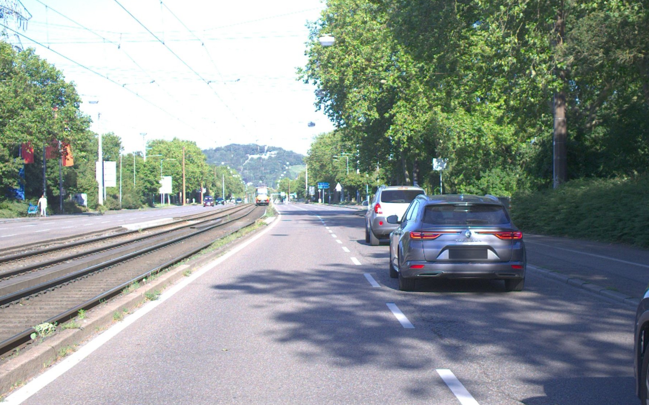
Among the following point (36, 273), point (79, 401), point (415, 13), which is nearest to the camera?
point (79, 401)

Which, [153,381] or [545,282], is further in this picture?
[545,282]

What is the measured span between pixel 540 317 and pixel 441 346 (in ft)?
10.5

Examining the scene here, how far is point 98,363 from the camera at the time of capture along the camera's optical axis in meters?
10.8

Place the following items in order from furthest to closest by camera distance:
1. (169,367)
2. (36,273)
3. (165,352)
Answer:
1. (36,273)
2. (165,352)
3. (169,367)

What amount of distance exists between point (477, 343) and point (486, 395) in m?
3.08

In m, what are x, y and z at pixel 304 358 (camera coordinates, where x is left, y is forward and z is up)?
(0.18, 11.15, -1.40)

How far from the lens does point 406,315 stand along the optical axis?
15.0 m

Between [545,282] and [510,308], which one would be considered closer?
[510,308]

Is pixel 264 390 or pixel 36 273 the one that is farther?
pixel 36 273

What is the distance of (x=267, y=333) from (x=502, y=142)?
6498 cm

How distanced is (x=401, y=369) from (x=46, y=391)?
2.99 m

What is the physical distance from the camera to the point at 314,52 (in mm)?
79022

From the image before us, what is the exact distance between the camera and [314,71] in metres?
78.2

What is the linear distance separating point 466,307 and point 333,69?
6165 cm

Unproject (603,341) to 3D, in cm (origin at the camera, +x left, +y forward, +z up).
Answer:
(-282, 1251, -140)

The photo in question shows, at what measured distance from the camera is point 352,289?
1897 centimetres

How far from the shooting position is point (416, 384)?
32.1 feet

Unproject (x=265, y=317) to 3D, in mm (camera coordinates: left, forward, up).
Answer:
(690, 14620, -1356)

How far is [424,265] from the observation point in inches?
672

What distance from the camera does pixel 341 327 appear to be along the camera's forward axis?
539 inches

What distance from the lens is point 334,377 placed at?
9.97m

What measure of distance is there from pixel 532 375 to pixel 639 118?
32.7 m
